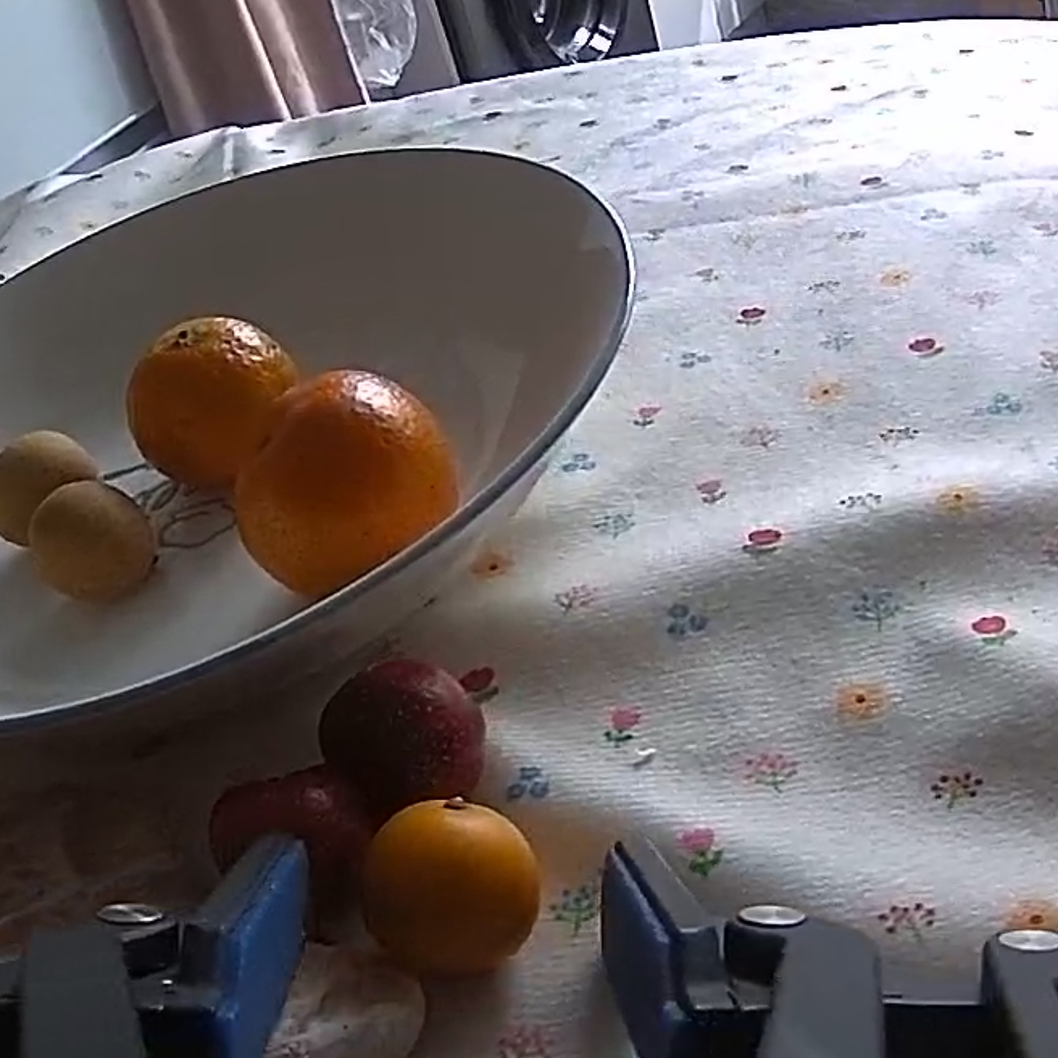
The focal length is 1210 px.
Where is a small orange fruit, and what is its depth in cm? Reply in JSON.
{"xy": [207, 386], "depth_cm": 25.0}
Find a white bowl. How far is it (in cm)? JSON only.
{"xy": [476, 278], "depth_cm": 27.6}
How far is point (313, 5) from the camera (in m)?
1.233
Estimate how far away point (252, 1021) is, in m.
0.098
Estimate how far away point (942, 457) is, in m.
0.218
